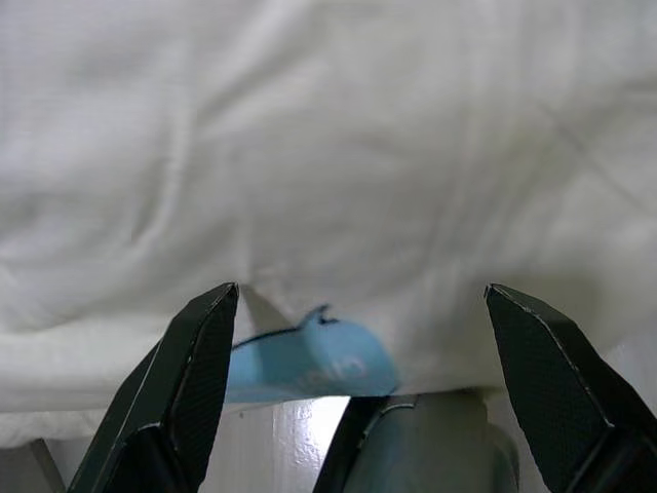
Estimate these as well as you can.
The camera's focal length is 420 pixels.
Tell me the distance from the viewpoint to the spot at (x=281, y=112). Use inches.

I'd say 3.4 inches.

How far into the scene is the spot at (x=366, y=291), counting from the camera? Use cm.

11.3 centimeters from the camera.

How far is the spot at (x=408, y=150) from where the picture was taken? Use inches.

I'd estimate 3.6 inches.

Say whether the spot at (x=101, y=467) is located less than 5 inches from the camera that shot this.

yes

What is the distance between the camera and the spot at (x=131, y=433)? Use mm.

Close to 64 millimeters.

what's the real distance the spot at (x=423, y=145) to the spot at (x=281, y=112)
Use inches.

They're about 1.2 inches apart.

